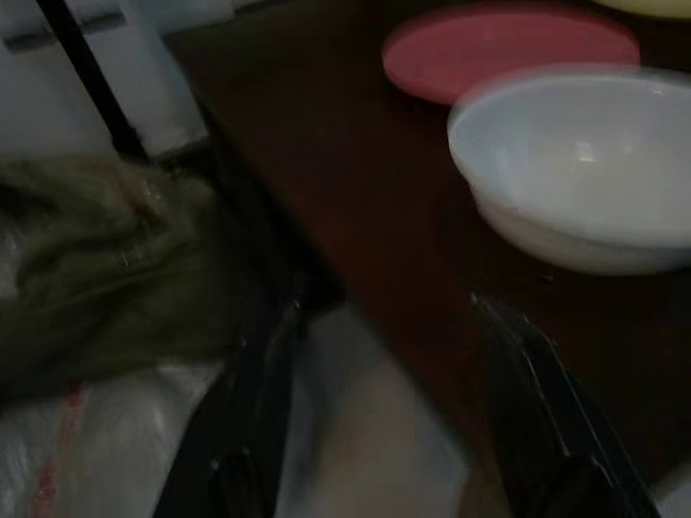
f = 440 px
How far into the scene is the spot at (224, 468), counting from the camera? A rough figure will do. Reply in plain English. The depth is 7 centimeters.
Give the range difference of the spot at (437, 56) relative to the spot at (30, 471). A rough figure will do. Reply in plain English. Approximately -22 centimeters.
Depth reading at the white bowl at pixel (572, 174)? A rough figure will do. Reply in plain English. Roughly 26 centimeters from the viewpoint.
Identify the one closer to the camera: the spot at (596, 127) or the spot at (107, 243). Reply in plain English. I'd say the spot at (596, 127).
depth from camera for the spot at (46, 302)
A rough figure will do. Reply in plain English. I'd estimate 63 centimeters.
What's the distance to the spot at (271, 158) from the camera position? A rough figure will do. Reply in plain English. It's roughly 34 centimeters from the lens.
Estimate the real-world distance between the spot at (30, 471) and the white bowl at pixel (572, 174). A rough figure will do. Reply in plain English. They're about 78 centimeters apart.
